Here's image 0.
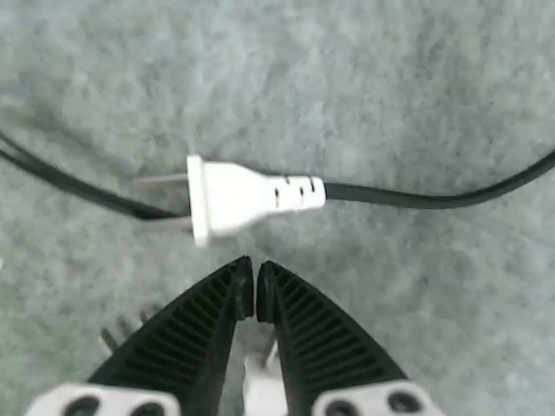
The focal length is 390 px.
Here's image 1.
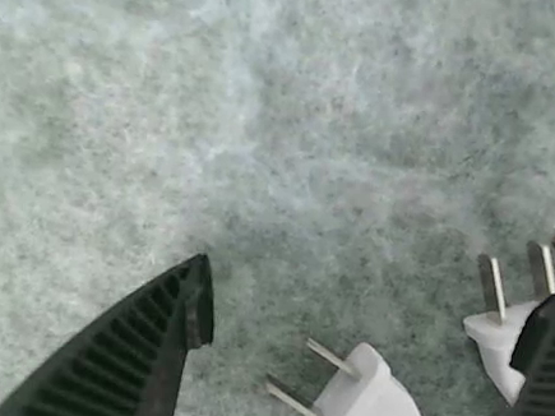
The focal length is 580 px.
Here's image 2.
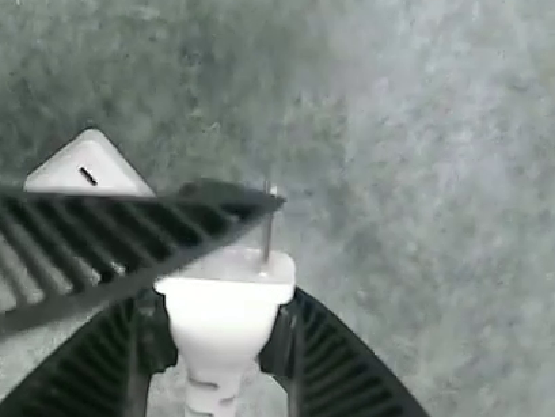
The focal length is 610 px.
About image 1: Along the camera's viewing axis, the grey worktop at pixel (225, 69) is 12.1cm out.
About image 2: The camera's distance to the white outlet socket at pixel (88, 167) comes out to 20.5cm.
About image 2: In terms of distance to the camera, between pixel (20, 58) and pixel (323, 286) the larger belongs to pixel (323, 286).
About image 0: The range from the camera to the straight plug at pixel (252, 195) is 13.4cm.
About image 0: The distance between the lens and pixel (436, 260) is 17.3cm.
